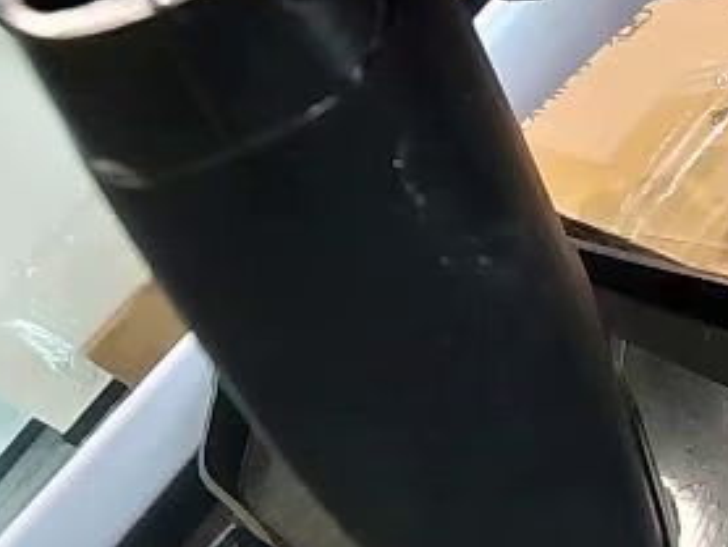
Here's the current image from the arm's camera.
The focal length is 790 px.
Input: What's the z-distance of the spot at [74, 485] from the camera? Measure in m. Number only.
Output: 0.398
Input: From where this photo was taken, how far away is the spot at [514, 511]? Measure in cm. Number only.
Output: 7.3
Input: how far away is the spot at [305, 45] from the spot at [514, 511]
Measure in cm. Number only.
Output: 4.5
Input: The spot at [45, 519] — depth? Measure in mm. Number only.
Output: 398
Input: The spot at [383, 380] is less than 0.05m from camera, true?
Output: No
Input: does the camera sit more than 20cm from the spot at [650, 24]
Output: Yes
